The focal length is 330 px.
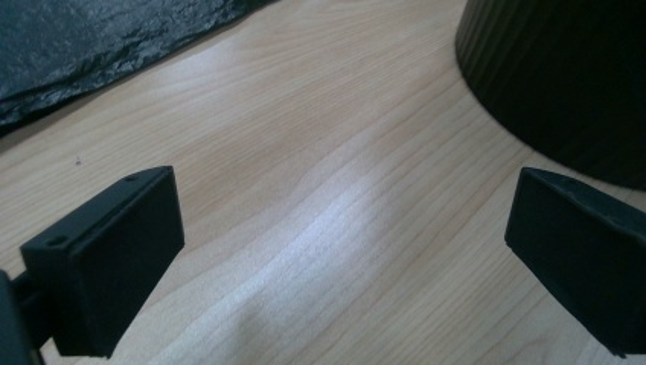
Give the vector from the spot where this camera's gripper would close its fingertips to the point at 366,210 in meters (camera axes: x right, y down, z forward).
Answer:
(0.012, 0.012, 0.056)

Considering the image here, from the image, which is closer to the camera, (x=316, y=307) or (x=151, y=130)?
(x=316, y=307)

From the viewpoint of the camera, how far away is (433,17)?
9.97 inches

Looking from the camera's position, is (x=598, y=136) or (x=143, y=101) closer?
(x=598, y=136)

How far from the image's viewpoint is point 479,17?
0.622 feet

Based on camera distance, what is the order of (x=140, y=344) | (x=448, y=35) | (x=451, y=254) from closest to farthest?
(x=140, y=344)
(x=451, y=254)
(x=448, y=35)

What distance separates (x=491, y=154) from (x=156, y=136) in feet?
0.628

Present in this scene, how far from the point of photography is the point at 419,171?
0.593ft

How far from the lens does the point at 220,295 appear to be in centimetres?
14.5

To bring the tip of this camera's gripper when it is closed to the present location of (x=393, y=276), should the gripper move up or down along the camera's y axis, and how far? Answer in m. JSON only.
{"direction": "down", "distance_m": 0.041}

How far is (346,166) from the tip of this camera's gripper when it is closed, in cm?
7.0

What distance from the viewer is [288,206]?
0.168 meters

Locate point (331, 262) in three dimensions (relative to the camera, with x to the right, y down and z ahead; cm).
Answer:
(0.4, 3.7, 15.4)

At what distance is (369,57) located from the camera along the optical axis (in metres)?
0.227

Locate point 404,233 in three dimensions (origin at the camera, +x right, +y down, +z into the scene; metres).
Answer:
(0.040, 0.025, 0.163)

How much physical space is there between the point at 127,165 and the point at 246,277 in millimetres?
92

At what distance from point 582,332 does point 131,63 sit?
0.940 feet

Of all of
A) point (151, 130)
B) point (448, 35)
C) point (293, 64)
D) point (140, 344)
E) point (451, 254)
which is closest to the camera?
point (140, 344)

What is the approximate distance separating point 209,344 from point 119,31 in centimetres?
21.9

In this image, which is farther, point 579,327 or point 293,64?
point 293,64

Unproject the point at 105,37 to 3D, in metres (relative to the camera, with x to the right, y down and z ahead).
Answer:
(-0.149, -0.100, 0.225)

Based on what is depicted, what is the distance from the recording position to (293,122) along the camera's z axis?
195 mm

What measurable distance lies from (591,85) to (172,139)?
0.694ft

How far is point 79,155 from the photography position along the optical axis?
0.588ft

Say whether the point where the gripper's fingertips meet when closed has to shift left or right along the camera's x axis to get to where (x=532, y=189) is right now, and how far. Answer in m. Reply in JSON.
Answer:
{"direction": "right", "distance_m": 0.040}

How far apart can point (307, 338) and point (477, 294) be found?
0.259ft

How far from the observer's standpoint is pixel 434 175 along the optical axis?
0.590 feet
